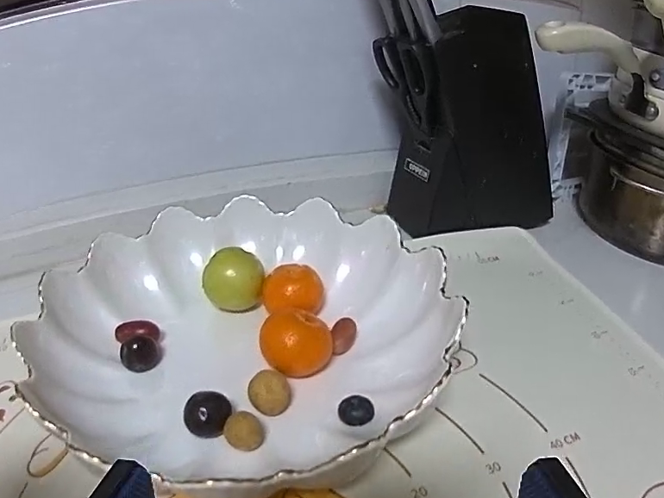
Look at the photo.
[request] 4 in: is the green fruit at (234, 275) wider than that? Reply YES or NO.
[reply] NO.
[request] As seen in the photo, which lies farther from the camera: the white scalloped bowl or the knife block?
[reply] My answer is the knife block.
